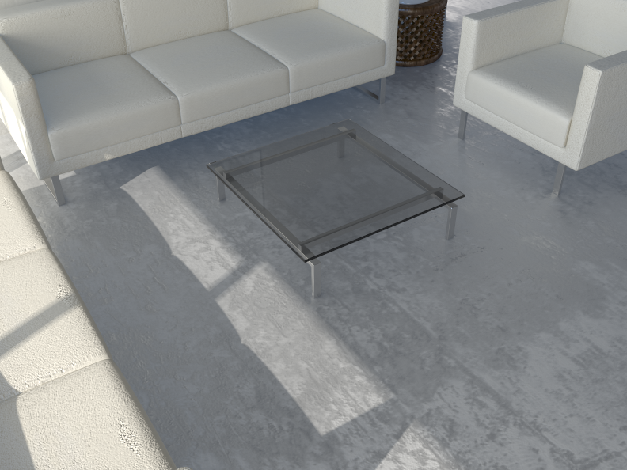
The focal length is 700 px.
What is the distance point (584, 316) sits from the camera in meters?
2.44

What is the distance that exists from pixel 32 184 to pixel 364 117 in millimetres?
1663

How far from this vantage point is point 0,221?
2.27 metres

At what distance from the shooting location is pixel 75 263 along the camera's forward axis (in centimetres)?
270

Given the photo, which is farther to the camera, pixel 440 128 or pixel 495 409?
pixel 440 128

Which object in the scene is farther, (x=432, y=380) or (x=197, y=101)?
(x=197, y=101)

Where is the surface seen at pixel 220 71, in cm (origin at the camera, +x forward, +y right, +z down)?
(322, -43, -75)

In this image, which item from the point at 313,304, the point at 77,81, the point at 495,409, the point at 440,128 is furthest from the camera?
the point at 440,128

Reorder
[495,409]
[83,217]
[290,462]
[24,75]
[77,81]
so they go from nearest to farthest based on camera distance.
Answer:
[290,462]
[495,409]
[24,75]
[83,217]
[77,81]

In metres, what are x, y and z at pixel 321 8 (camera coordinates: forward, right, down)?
(3.93, 0.05, -1.27)

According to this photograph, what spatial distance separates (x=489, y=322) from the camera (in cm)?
242

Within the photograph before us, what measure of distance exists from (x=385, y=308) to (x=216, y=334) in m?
0.59

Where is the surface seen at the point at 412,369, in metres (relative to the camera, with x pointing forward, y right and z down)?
(2.25, 0.31, 0.43)

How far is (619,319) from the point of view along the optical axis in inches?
95.6

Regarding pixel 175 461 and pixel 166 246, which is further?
pixel 166 246

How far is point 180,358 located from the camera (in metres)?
2.30

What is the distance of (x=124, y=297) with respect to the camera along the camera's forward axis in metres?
2.54

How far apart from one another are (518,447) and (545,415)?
15 centimetres

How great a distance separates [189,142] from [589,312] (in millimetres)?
1998

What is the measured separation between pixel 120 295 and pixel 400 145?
1.56 metres

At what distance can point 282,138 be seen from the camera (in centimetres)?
348

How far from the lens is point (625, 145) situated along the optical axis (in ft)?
9.85

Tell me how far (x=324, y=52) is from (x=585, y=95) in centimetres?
124
